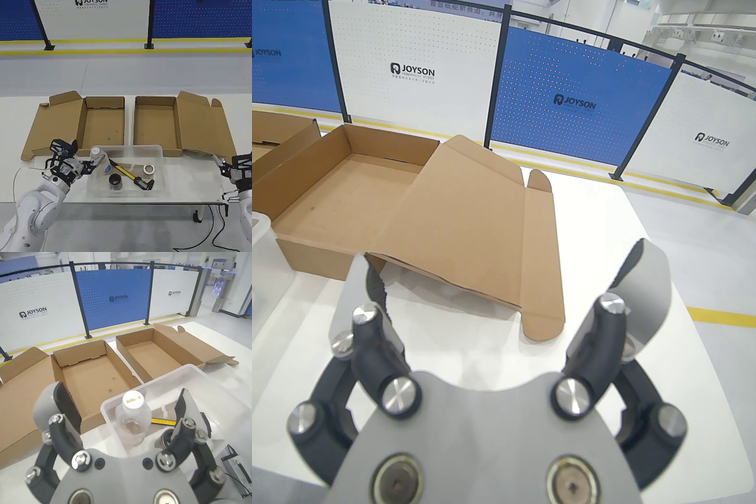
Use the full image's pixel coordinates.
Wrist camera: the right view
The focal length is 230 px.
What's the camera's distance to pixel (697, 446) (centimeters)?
25 cm.
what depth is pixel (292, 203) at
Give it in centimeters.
About 35 cm.
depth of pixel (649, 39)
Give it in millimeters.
Looks like 2404 mm.
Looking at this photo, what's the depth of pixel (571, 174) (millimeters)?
2343 mm or so.
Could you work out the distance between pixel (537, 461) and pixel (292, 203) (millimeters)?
They're about 493 mm apart.
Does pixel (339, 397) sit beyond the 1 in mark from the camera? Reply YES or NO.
YES
